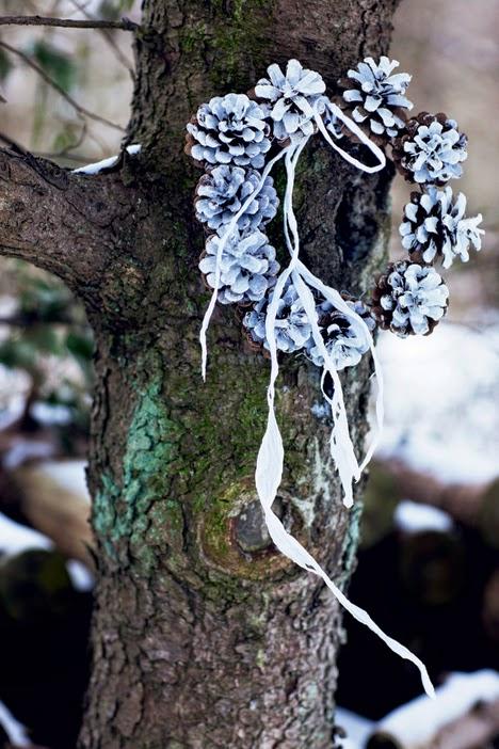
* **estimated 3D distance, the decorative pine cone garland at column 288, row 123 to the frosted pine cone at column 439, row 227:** 0.122 m
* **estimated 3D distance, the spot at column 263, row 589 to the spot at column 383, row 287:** 0.231 m
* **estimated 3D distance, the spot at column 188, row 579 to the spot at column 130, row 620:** 0.076 m
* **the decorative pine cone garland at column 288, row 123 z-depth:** 0.754 m
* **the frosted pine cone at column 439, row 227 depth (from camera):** 0.787 m
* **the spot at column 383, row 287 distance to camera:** 0.791 m
